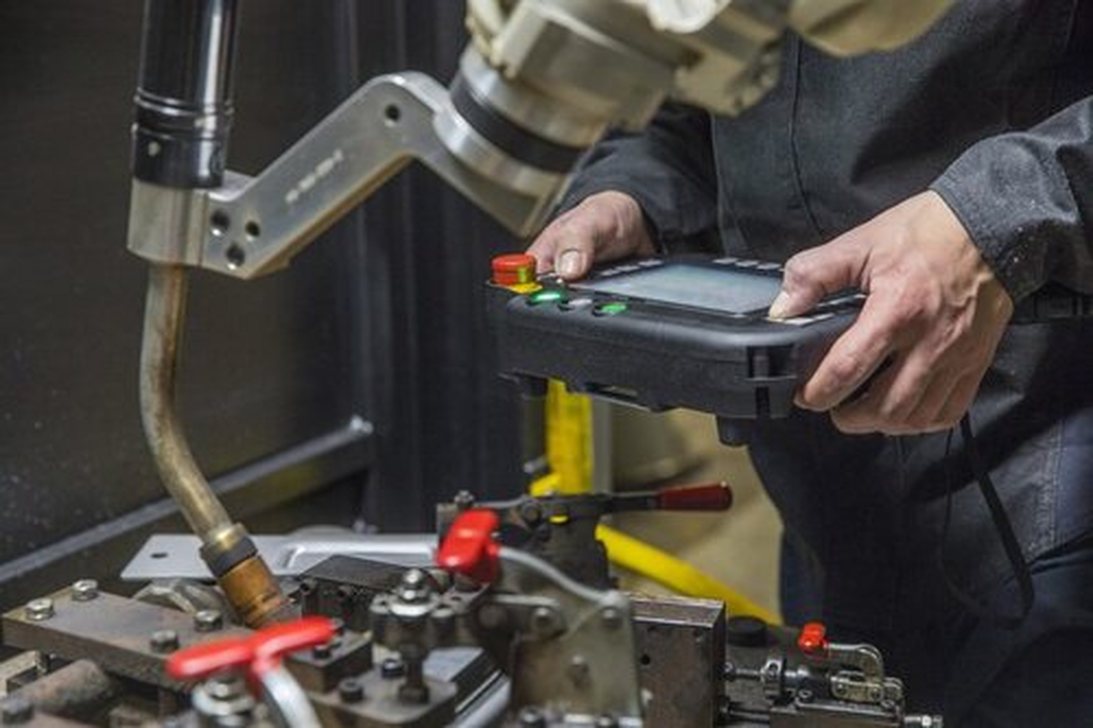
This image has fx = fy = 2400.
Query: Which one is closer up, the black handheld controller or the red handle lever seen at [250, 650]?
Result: the red handle lever
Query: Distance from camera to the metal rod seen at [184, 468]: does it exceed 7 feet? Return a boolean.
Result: false
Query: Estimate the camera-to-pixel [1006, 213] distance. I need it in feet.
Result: around 5.3 feet
